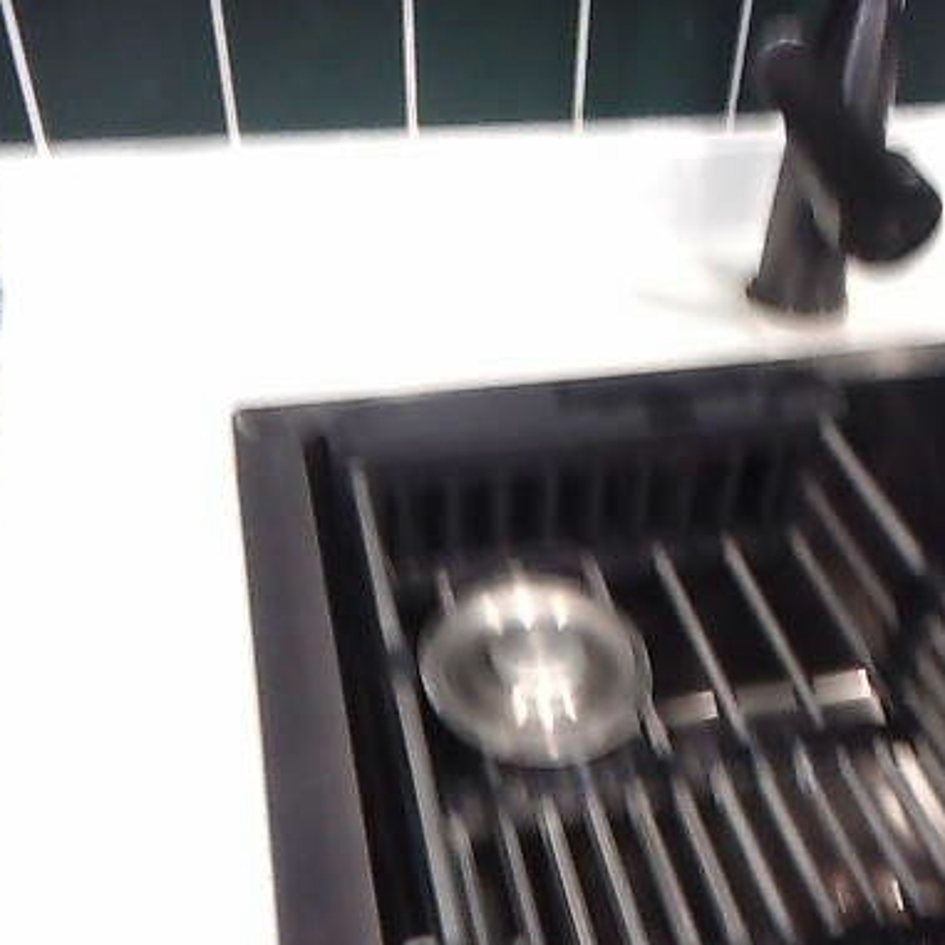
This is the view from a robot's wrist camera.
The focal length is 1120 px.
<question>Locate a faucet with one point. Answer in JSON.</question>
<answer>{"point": [834, 152]}</answer>
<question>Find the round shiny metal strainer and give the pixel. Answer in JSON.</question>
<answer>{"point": [534, 665]}</answer>
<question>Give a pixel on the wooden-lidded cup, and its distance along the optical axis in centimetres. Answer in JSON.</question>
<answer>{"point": null, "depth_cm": null}</answer>
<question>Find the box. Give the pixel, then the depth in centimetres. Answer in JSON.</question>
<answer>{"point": null, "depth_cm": null}</answer>
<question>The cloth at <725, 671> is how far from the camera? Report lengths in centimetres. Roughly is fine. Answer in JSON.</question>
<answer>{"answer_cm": null}</answer>
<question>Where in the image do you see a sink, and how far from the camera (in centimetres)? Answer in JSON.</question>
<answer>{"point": [276, 685], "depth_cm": 33}</answer>
